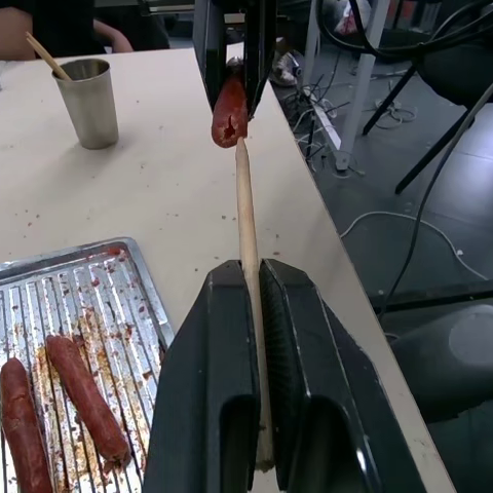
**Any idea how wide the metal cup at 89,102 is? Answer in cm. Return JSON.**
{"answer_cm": 5.4}

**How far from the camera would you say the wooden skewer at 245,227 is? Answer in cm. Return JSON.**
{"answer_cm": 10.7}

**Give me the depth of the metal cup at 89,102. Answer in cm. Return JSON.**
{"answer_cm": 44.7}

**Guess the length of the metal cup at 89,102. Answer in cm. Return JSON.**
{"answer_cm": 10.0}

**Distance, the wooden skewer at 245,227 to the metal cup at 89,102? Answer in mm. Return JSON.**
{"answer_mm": 404}

